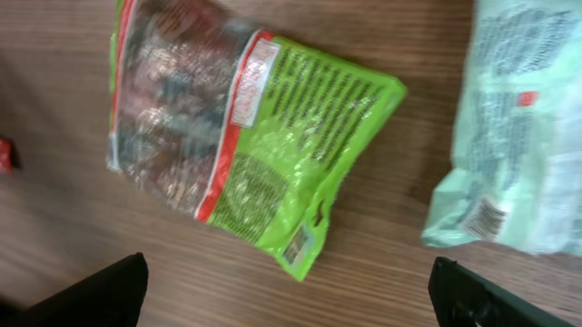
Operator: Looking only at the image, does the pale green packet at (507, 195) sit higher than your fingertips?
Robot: yes
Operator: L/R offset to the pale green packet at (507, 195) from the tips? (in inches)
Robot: 3.6 inches right
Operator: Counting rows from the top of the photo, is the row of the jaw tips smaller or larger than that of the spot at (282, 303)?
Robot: smaller
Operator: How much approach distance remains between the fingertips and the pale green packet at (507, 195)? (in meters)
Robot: 0.033 meters
